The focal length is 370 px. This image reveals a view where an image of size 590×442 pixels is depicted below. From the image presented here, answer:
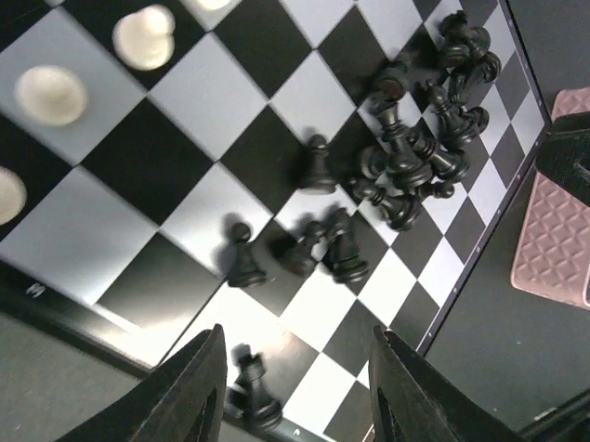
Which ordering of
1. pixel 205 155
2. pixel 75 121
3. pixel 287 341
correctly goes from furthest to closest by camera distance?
pixel 287 341
pixel 205 155
pixel 75 121

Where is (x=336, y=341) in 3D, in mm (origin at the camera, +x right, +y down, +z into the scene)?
(20, 58, 176)

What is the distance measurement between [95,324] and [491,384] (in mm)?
310

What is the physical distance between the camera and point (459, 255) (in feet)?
0.73

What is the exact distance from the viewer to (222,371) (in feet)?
0.29

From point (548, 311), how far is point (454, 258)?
0.20m

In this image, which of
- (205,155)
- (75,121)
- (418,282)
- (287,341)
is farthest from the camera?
(418,282)

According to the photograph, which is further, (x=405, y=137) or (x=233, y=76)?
(x=405, y=137)

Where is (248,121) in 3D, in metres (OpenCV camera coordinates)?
(-0.017, -0.038, 0.137)

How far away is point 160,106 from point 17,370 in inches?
3.85

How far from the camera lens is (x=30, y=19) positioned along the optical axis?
0.10m

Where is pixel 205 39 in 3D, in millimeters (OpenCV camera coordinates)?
(-31, -63, 125)

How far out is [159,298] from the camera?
0.421 feet

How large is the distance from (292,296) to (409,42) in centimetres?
13.4

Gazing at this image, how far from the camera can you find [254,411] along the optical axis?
0.14m

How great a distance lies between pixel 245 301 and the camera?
0.15 meters

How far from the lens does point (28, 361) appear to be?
11.8cm

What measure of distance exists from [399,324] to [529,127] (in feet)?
0.55

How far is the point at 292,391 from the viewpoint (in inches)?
6.53

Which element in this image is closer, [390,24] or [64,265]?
[64,265]

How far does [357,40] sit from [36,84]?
123 mm

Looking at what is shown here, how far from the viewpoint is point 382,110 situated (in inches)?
6.28

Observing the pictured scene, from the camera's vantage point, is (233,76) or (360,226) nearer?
(233,76)
